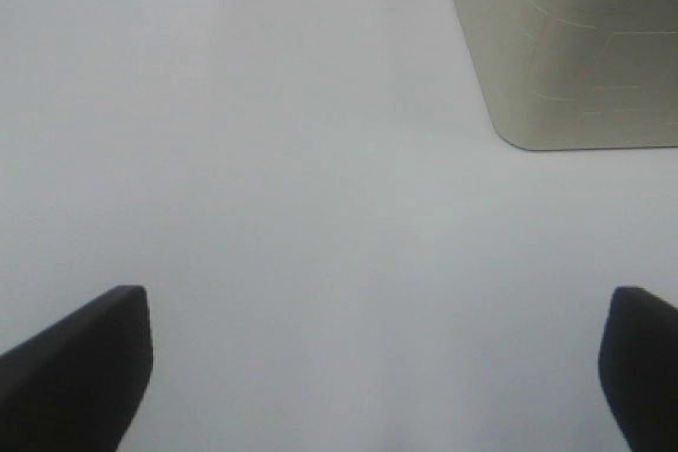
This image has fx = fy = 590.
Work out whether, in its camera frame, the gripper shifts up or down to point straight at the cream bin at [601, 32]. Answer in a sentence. Head up to aim at the cream bin at [601, 32].
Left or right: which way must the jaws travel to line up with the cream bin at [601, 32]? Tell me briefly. Right.
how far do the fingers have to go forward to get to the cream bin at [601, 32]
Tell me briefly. 276 mm more.
